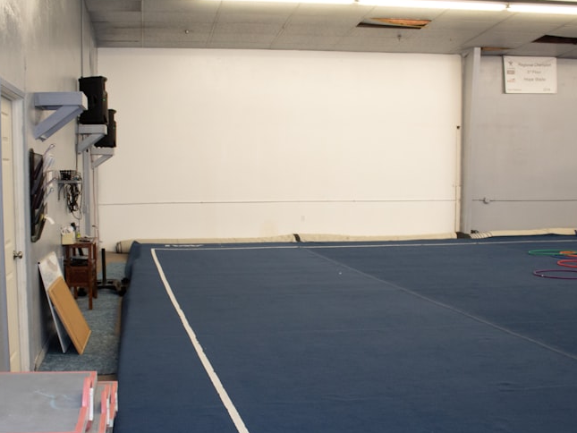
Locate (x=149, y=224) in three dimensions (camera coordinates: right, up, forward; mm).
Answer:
(-2561, -158, 11703)

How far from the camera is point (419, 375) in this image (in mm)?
3979

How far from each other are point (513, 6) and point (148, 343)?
7679mm

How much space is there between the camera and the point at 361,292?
6.75 metres

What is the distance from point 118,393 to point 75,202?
4359 millimetres

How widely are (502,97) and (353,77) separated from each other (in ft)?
10.0

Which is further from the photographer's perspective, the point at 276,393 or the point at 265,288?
the point at 265,288

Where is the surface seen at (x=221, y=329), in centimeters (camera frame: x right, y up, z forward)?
(-53, -90, 506)

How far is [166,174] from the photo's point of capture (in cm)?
1174

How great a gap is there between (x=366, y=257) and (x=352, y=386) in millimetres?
6066

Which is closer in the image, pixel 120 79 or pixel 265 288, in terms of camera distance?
pixel 265 288

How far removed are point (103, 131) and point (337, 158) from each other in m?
6.05

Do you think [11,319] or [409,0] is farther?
[409,0]

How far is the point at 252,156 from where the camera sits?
1212 centimetres

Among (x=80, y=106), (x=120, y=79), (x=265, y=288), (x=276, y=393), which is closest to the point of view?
(x=276, y=393)

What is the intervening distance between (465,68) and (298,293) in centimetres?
799

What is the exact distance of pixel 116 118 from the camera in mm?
11460

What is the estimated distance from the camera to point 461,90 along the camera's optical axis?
513 inches

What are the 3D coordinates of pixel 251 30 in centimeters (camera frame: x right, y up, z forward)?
(-62, 311, 1077)

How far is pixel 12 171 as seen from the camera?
4.41 m

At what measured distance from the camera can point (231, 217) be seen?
12.1m

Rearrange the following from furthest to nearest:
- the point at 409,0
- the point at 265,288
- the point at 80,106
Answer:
the point at 409,0 > the point at 265,288 > the point at 80,106

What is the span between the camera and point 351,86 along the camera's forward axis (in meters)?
12.5
